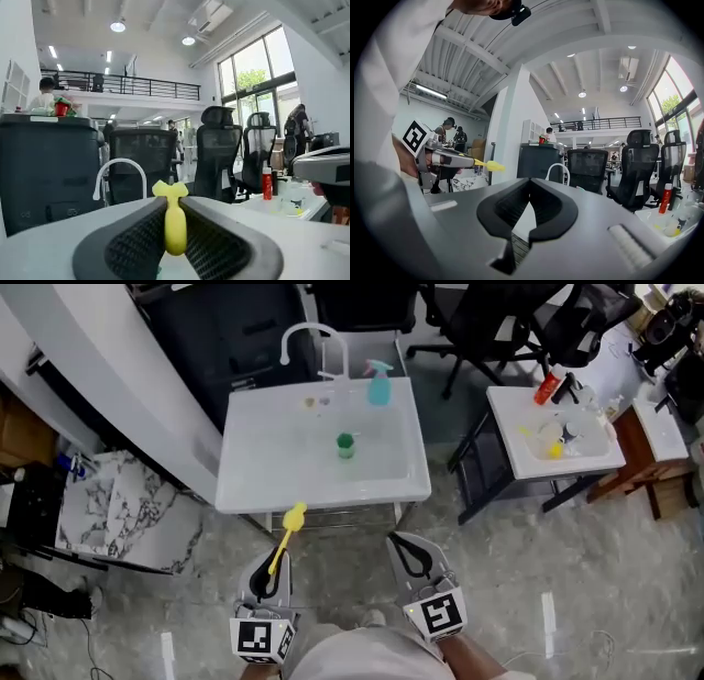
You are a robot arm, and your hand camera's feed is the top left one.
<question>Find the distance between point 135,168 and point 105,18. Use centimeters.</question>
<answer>589.0 centimeters</answer>
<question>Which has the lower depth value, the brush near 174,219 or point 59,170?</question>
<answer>The brush near 174,219</answer>
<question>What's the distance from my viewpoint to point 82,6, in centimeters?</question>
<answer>379.4 centimeters</answer>
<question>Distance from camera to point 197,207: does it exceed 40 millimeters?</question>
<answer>Yes</answer>
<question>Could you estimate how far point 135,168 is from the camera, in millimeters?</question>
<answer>1171 millimeters</answer>
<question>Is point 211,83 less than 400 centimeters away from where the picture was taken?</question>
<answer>No</answer>
